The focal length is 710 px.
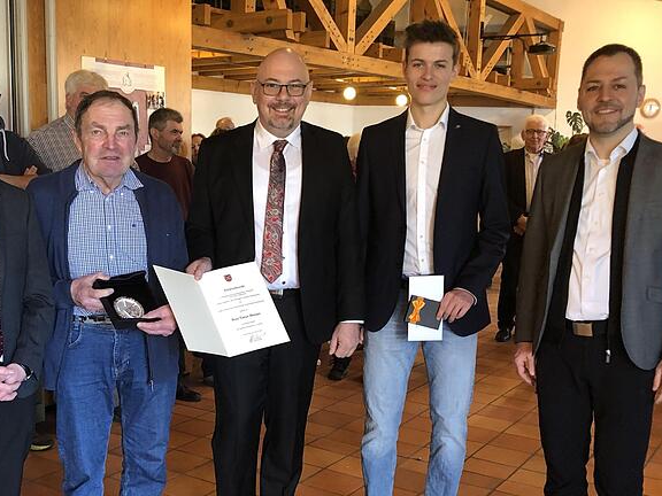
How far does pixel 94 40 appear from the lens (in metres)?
4.01

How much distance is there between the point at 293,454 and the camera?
2.50 meters

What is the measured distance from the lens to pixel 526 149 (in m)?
5.93

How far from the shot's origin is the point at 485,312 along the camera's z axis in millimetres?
2397

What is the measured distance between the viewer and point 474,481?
130 inches

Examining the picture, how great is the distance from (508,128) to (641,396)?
11827 millimetres

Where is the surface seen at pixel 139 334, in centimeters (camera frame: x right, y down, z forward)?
(-60, 27, 222)

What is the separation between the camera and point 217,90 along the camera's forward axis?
1095 cm

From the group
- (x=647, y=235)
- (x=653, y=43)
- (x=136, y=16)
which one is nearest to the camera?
(x=647, y=235)

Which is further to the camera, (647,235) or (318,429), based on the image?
(318,429)

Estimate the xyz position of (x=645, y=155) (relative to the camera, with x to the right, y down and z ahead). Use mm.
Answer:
(916, -270, 2073)

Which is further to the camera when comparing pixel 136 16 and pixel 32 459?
pixel 136 16

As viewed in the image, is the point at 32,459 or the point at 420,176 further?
the point at 32,459

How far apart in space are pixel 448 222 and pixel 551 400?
645 mm

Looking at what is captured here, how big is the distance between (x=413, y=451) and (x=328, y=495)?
0.70 meters

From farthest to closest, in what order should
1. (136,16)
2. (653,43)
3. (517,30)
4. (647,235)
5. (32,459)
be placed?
(653,43), (517,30), (136,16), (32,459), (647,235)

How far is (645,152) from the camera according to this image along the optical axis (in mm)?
2079

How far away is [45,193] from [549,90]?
38.3ft

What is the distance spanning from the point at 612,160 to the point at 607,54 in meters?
0.32

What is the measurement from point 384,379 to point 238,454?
564mm

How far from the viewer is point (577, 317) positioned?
84.5 inches

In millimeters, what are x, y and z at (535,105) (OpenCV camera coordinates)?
(3660, -2568, 12738)

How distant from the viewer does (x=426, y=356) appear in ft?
8.02
